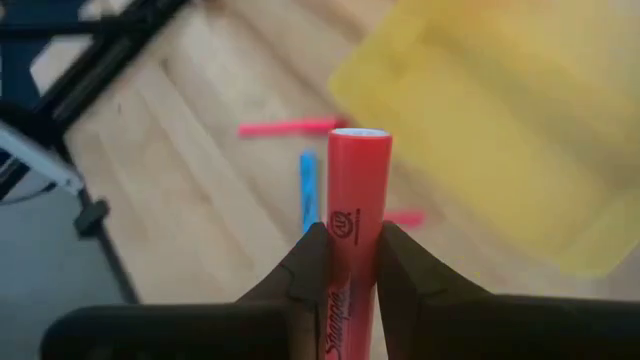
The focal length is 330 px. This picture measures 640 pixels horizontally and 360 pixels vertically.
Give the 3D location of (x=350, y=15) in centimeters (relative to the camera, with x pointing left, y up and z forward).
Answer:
(-4.1, 20.2, 39.1)

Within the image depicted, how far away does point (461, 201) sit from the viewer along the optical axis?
30.6 centimetres

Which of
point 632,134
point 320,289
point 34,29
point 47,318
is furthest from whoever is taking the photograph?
point 47,318

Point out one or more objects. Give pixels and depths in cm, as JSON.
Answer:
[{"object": "blue marker", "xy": [308, 190], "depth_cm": 34.1}, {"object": "red marker", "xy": [351, 216], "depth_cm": 9.4}, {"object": "pink marker", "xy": [290, 127], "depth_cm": 37.6}]

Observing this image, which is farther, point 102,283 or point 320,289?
point 102,283

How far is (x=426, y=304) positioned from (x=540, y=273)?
0.280 metres

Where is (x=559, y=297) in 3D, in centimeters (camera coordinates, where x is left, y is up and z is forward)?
(-20.2, -9.6, 26.6)

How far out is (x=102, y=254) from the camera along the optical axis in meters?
0.433

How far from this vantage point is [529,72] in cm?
31.1

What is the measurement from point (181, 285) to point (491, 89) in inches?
15.91

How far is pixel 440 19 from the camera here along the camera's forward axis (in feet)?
1.156

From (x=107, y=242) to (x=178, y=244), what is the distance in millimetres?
120

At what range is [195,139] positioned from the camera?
42.5 centimetres

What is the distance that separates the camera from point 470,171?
30.9cm

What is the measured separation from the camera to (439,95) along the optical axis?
334mm

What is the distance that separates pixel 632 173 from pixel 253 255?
0.361 meters

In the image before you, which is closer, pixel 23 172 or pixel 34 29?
pixel 34 29

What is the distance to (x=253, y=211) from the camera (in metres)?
0.375
